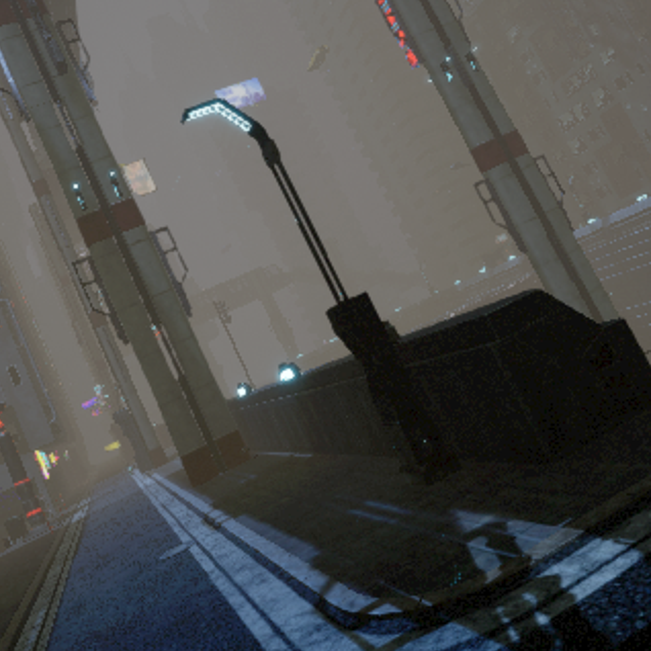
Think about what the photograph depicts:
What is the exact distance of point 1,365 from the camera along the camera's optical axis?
37.7 metres

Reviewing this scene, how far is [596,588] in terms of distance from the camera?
18.0ft

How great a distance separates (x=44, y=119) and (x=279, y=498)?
54.0ft

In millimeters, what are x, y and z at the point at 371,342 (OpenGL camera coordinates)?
(640, -245, -10307)

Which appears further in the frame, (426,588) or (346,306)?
(346,306)

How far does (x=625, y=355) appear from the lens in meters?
9.32

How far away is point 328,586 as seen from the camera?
7.76 meters

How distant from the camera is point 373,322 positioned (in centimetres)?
1037

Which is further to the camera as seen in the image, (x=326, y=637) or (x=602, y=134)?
(x=602, y=134)

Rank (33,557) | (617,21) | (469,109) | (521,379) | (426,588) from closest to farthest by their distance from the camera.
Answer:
(426,588) → (521,379) → (33,557) → (469,109) → (617,21)

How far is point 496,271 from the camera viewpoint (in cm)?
7821

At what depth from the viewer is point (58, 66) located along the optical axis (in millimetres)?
21910

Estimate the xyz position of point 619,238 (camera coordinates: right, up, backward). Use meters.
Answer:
(24.99, 7.78, -61.29)

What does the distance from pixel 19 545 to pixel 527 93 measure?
75.3 meters

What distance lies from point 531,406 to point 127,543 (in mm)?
11995

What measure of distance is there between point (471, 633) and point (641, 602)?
4.11ft

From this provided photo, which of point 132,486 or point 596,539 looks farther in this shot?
point 132,486

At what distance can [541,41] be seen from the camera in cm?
7828

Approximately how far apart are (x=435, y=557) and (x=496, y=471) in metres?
2.40

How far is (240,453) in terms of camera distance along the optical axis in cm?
2198

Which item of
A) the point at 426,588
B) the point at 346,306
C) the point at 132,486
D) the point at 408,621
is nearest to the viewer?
the point at 408,621

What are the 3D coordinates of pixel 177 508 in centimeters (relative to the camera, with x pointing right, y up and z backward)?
(-439, -529, -1888)

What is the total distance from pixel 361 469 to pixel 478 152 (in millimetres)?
18429
